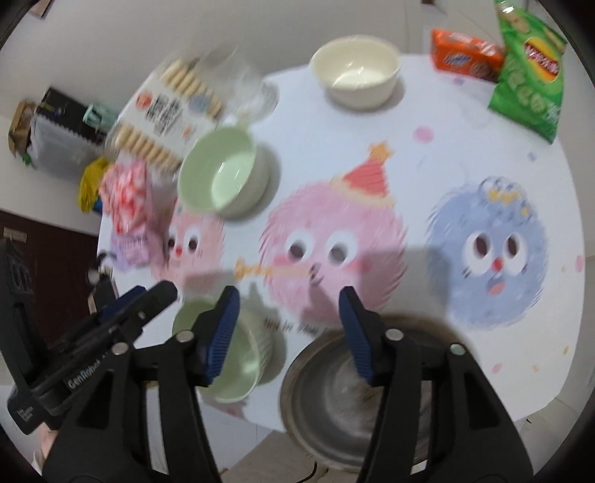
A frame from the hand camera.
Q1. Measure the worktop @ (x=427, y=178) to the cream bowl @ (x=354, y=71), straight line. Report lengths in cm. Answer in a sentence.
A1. Taking depth into account, the worktop @ (x=427, y=178) and the cream bowl @ (x=354, y=71) are 19.4 centimetres apart.

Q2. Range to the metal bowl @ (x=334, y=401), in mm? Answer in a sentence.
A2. The camera is separated from the metal bowl @ (x=334, y=401) by 204 millimetres.

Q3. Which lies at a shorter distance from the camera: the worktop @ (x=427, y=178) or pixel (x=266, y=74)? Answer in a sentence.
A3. Between the worktop @ (x=427, y=178) and pixel (x=266, y=74), the one more in the foreground is the worktop @ (x=427, y=178).

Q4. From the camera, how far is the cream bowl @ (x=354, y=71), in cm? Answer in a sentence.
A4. The cream bowl @ (x=354, y=71) has a depth from the camera of 26.4 centimetres.

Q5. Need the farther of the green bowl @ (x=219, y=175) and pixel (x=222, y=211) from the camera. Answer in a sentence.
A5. Seen from the camera, of the green bowl @ (x=219, y=175) and pixel (x=222, y=211) the further one is the green bowl @ (x=219, y=175).

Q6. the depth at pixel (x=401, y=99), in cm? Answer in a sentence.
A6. The range from the camera to pixel (x=401, y=99) is 23.9 centimetres.

